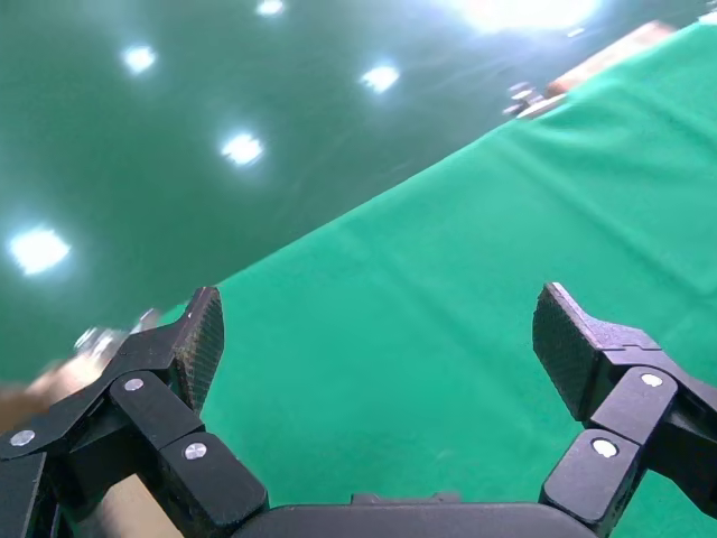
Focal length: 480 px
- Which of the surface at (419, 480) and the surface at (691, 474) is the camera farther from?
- The surface at (419, 480)
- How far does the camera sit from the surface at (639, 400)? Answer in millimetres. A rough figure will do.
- Roughly 102 mm
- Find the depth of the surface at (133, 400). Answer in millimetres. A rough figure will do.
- Roughly 98 mm
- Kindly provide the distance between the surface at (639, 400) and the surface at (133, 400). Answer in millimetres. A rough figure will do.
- Roughly 104 mm
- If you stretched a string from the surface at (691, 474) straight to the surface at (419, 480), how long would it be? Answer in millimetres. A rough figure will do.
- Roughly 191 mm
